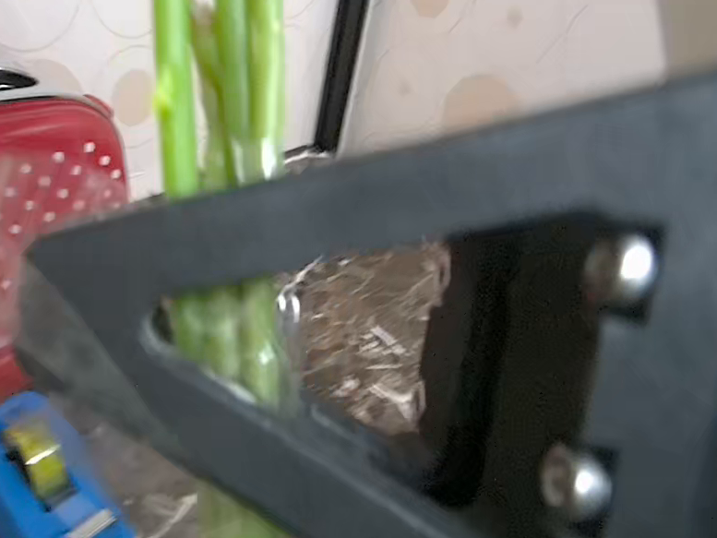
depth to point (302, 520): 3 inches
farther from lens, point (335, 89) or point (380, 203): Point (335, 89)
point-to-point distance point (335, 89)–point (302, 520): 34 inches
point-to-point distance point (205, 197)–point (498, 489): 2 inches
